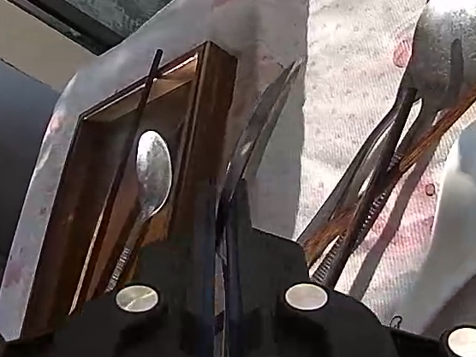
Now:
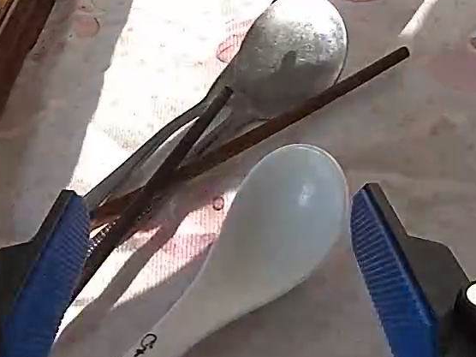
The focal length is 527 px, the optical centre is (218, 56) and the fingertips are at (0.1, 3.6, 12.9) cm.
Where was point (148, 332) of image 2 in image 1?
[394, 315]
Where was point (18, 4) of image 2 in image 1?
[206, 72]
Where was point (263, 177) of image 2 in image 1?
[460, 156]
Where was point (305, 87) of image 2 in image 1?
[475, 67]
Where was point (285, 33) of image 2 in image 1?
[446, 26]
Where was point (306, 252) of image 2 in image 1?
out of view
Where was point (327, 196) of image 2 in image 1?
out of view
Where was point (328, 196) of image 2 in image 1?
out of view
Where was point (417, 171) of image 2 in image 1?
out of view
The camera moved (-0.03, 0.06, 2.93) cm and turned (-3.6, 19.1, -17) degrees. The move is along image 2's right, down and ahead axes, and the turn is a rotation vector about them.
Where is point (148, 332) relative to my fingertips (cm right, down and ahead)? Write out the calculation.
Match in image 1: (394, 315)
Lens distortion: too large to triangulate
Depth ≈ 16.3 cm
Right of the camera ≈ -2.4 cm
Down from the camera ≈ 9.5 cm
Offset = (right, down, depth) - fingertips = (-2.4, 9.5, 16.3) - (0.1, 3.6, 12.9) = (-2.5, 5.9, 3.4) cm
Between the fingers? no
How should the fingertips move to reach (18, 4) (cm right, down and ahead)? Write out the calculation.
Match in image 1: (206, 72)
Lens distortion: too large to triangulate
Depth ≈ 29.3 cm
Right of the camera ≈ -11.7 cm
Down from the camera ≈ -3.0 cm
Offset = (right, down, depth) - fingertips = (-11.7, -3.0, 29.3) - (0.1, 3.6, 12.9) = (-11.8, -6.6, 16.4) cm
Between the fingers? no
